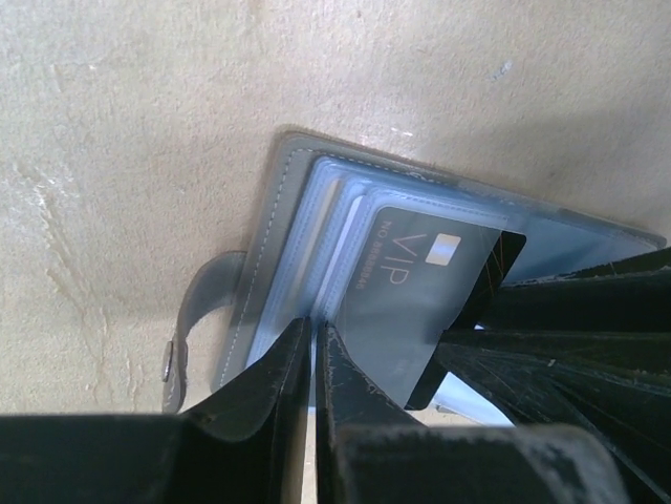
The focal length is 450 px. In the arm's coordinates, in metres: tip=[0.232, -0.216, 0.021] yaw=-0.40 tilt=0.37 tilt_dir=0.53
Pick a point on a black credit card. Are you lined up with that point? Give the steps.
Black credit card: at (425, 251)
Where the gripper would land: (306, 304)
Offset right in the image ~ 0.036 m
Offset up in the image ~ 0.025 m
Image right, in the arm's axes = (cos(yaw), sin(yaw)) = (cos(-0.40), sin(-0.40)) = (0.921, -0.389)
Image up, in the arm's axes = (-sin(yaw), cos(yaw)) = (0.389, 0.921)
Move = offset right * image right + offset up * image up = 0.036 * (0.921, -0.389) + 0.025 * (0.389, 0.921) = (0.043, 0.009) m
Goal = tip + move = (0.232, -0.216) + (0.043, 0.009) = (0.275, -0.207) m
Length of the move = sqrt(0.043**2 + 0.009**2) = 0.044 m
Lined up (within 0.02 m)? 0.044 >= 0.02, so no
